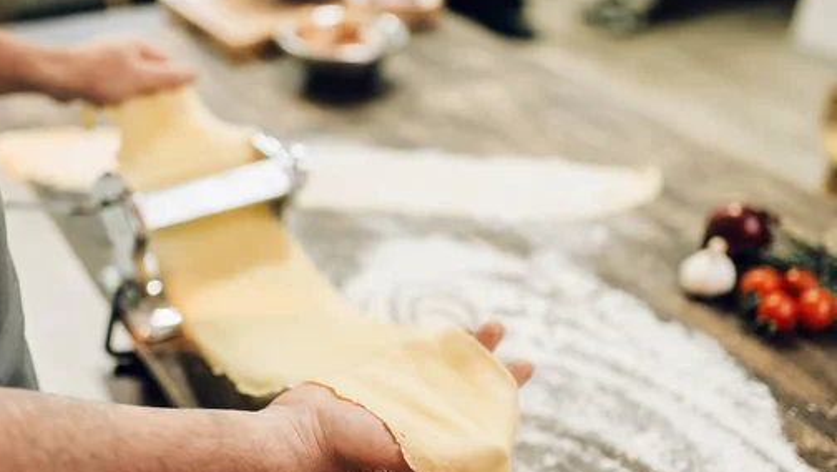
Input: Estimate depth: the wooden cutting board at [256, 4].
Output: 1.872 m
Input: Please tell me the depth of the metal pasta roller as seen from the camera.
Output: 1.156 m
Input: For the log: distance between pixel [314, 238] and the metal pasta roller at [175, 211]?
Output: 0.206 m
